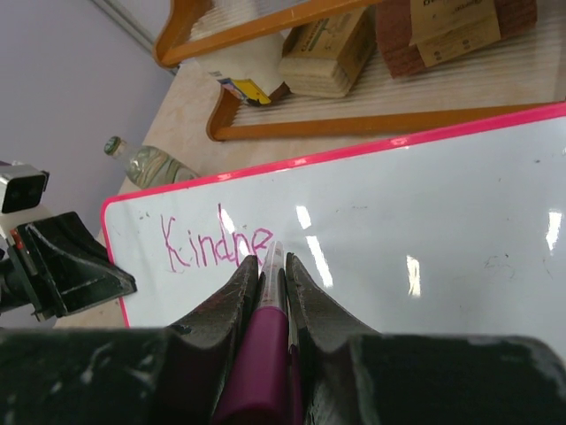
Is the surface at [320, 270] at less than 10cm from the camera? No.
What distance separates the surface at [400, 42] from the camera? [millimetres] Approx. 374mm.
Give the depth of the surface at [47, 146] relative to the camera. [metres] Approx. 0.692m.
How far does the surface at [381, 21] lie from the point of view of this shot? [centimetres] Approx. 39.8cm.
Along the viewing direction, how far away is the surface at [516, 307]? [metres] Approx. 0.160m.
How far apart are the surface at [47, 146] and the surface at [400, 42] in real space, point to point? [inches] Approx. 26.9in.
